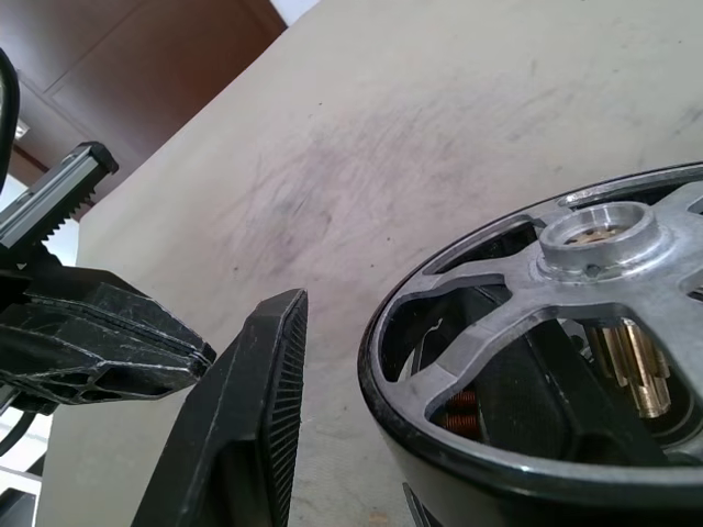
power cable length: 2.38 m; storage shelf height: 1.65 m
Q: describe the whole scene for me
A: a worn, pale tabletop with dark smudges fills most of the view, with a round, spoked metal housing on the right that has a shiny toothed gear and some copper-coloured bits inside. black gripper parts come in from the left and bottom. behind the table there's a brown panelled surface in the top left corner.
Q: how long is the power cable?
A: the power cable is 2.38 m long.
Q: Which one is more distant from the lens: point (648, 182) or point (269, 477)? Return JSON.
A: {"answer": "point (648, 182)"}
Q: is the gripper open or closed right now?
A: it's open.
Q: Seen from the camera, which is farther off, the spoked rotor seen at (548, 331) or point (40, 310)? Return JSON.
A: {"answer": "point (40, 310)"}
Q: From point (379, 362), how far is the spoked rotor seen at (548, 331)? Give it in cm. Return JSON.
A: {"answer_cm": 2.9}
Q: What depth does the camera see point (341, 281) at? Give it in cm. Return JSON.
A: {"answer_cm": 19.2}
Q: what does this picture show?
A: a black robot gripper is over a scuffed, light-coloured table next to a round metal part with a spoked top and a brass-coloured gear inside.
